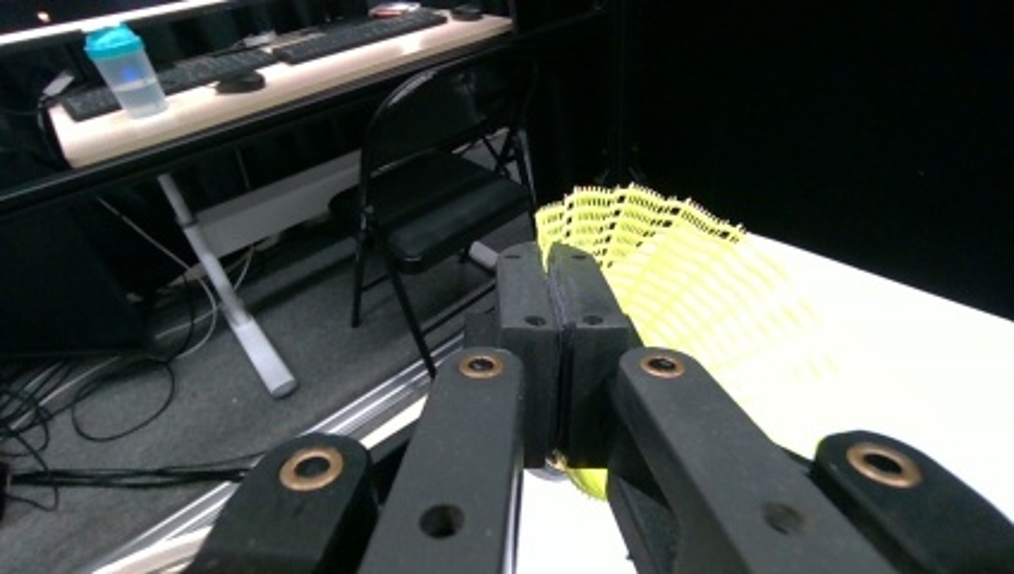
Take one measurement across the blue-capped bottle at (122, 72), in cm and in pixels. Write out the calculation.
Physical span ≈ 8.8 cm
Edges: (105, 82), (150, 59)
Span in pixels = √((150 − 105)² + (82 − 59)²) = 51 px
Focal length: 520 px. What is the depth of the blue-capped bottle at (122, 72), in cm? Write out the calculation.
Distance = focal length × physical span ÷ span in pixels = 520 × 8.8 ÷ 51 = 89.7 cm
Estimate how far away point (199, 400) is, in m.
1.39
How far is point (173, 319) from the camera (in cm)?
169.2
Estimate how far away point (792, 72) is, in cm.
106.1
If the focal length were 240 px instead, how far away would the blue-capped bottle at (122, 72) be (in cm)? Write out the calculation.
Distance = focal length × physical span ÷ span in pixels = 240 × 8.8 ÷ 51 = 41.4 cm
